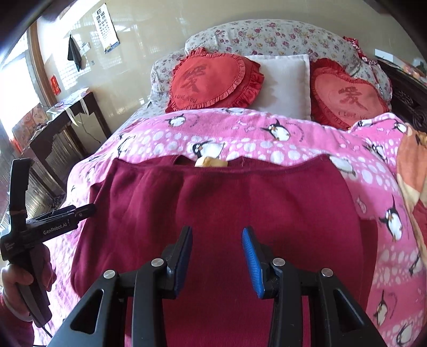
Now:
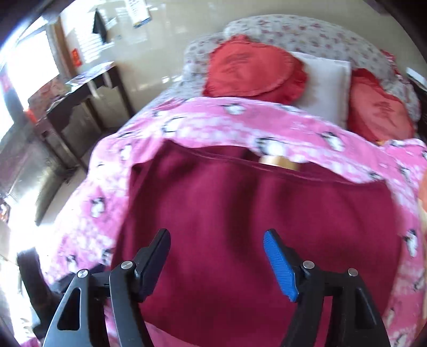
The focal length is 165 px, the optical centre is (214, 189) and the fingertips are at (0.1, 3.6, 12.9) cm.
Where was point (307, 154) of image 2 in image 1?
[243, 149]
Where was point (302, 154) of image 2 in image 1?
[237, 150]
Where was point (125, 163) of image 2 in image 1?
[89, 184]
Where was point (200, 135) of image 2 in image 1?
[145, 151]
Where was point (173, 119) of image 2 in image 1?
[127, 139]
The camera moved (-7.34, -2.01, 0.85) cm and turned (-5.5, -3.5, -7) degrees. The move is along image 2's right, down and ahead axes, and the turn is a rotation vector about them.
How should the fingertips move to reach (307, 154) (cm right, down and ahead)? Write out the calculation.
In image 1: (243, 149)
Lens distortion: too large to triangulate
Depth by eye ≈ 21.0 cm
Right of the camera ≈ 13.6 cm
Down from the camera ≈ -5.2 cm
Offset = (right, down, depth) - fingertips = (13.6, -5.2, 21.0) - (0.1, 3.6, 12.9) = (13.5, -8.8, 8.1) cm
Is that point where the fingertips would close? no
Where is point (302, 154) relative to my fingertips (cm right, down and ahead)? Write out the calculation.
In image 1: (237, 150)
Lens distortion: too large to triangulate
Depth by eye ≈ 21.3 cm
Right of the camera ≈ 12.8 cm
Down from the camera ≈ -5.2 cm
Offset = (right, down, depth) - fingertips = (12.8, -5.2, 21.3) - (0.1, 3.6, 12.9) = (12.7, -8.8, 8.4) cm
Is that point where the fingertips would close? no
